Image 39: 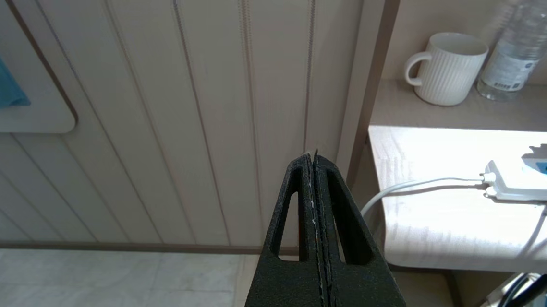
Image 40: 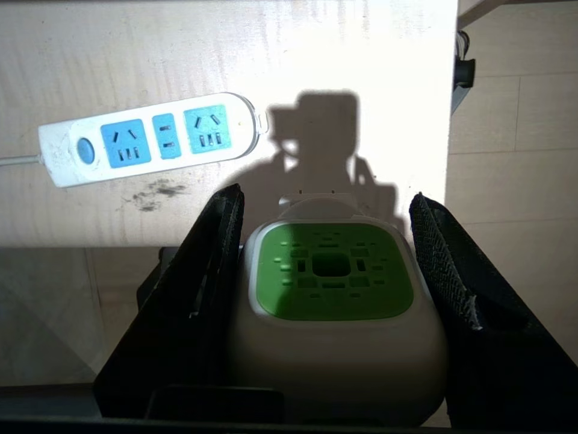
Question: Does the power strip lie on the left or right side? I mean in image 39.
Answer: right

